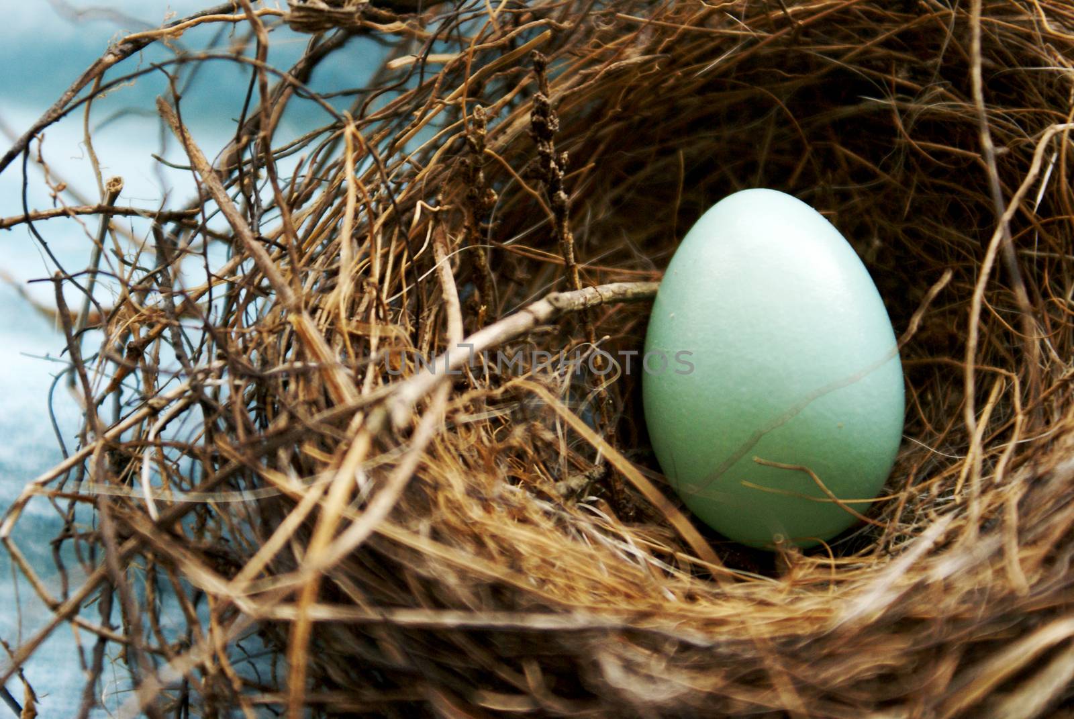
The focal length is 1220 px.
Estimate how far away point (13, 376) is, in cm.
12.3
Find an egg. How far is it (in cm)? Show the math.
Location: (770, 373)
Endpoints: (751, 189), (789, 541)
Span in the image = sqrt((789 - 751)^2 + (541 - 189)^2) = 354 px
Real span: about 2.9 cm
Depth = focal length * real span / span in the image = 1220 * 2.9 / 354 = 10.0 cm
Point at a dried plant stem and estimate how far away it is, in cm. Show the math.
Location: (508, 333)
Endpoints: (388, 400), (658, 284)
Span in the image = sqrt((658 - 388)^2 + (400 - 284)^2) = 294 px
Real span: about 2.1 cm
Depth = focal length * real span / span in the image = 1220 * 2.1 / 294 = 8.7 cm
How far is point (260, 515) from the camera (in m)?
0.087
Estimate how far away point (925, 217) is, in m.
0.116
